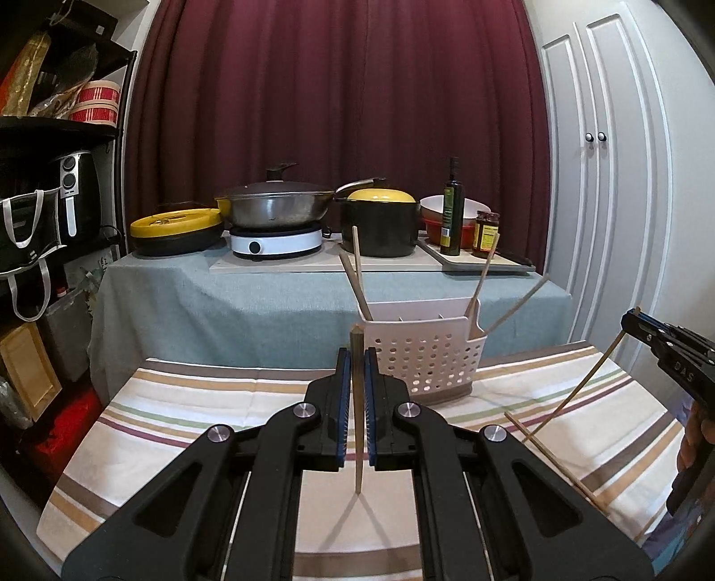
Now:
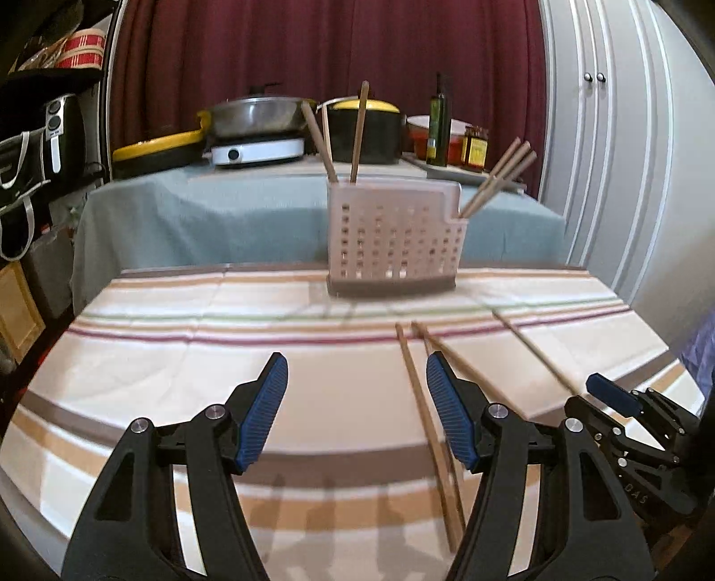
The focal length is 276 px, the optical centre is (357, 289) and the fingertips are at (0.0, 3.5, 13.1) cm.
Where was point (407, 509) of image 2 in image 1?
out of view
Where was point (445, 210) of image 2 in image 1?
[466, 333]
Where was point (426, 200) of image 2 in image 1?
[449, 328]
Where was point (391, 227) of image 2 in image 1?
[418, 354]
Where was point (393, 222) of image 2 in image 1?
[420, 350]
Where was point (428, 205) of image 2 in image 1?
[451, 332]
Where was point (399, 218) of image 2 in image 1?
[425, 346]
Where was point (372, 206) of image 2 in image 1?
[402, 338]
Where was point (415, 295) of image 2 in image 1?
[438, 404]
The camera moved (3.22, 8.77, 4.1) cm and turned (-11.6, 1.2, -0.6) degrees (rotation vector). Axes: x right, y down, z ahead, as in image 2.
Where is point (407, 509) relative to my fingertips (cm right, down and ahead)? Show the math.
In image 1: out of view, so can't triangulate
Depth: about 14.2 cm
Right of the camera: about 3.4 cm
Down from the camera: about 15.0 cm
Offset = (right, down, depth) - fingertips = (3.4, 15.0, 14.2) - (0.0, 3.5, 13.1) = (3.4, 11.5, 1.1) cm
Between the fingers? no
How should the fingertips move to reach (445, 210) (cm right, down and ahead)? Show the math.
In image 1: (466, 333)
Lens distortion: too large to triangulate
Depth: about 32.5 cm
Right of the camera: about 11.1 cm
Down from the camera: about -9.9 cm
Offset = (right, down, depth) - fingertips = (11.1, -9.9, 32.5) - (0.0, 3.5, 13.1) = (11.1, -13.4, 19.4) cm
Between the fingers? no
